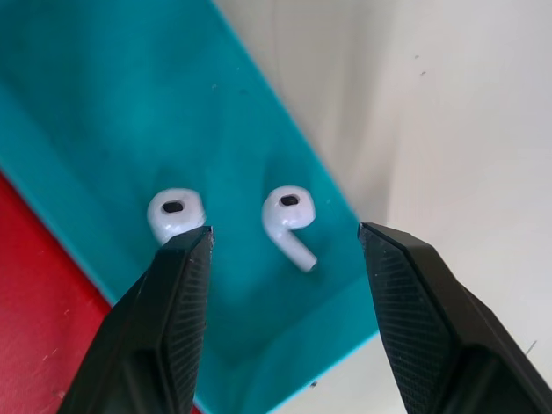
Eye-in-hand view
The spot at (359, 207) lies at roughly 15.7 centimetres from the camera.
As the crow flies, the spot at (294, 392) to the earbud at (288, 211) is 6.4 centimetres.
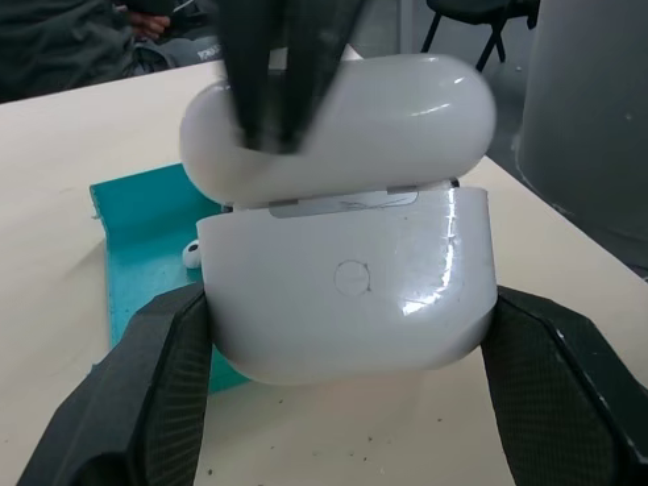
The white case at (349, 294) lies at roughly 8.7 centimetres from the camera.
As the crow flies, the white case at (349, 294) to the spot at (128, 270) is 26.1 centimetres.
